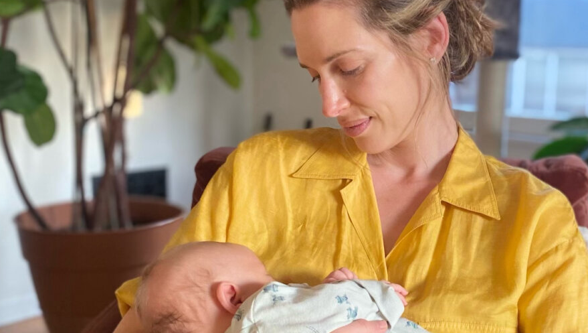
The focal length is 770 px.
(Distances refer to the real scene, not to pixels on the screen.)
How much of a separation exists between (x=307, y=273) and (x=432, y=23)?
46 cm

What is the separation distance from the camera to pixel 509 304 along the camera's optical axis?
1161 millimetres

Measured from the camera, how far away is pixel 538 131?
3.17 m

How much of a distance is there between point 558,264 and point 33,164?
248 cm

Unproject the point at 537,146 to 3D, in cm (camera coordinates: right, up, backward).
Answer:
(99, 8, -313)

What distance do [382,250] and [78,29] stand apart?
232 centimetres

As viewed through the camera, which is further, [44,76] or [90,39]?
[44,76]

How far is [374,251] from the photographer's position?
128 cm

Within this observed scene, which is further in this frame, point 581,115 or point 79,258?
point 581,115

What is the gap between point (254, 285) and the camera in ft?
3.78

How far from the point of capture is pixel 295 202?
53.4 inches

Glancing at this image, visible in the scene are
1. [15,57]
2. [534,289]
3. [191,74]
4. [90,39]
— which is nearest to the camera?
[534,289]

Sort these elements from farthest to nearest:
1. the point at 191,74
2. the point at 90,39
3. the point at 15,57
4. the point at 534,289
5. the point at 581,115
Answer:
the point at 191,74
the point at 581,115
the point at 90,39
the point at 15,57
the point at 534,289

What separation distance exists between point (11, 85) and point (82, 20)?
120 cm

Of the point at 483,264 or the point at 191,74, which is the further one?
the point at 191,74

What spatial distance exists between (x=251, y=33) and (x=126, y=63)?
65 centimetres

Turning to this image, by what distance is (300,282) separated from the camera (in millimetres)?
1270

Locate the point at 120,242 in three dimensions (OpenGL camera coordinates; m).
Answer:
(-0.53, -0.24, -2.37)

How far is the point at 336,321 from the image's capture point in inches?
41.5

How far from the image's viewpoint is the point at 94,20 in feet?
8.25

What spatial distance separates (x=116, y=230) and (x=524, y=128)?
1765 millimetres

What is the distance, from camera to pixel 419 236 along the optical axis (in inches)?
49.9

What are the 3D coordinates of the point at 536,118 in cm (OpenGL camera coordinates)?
(99, 19, -316)
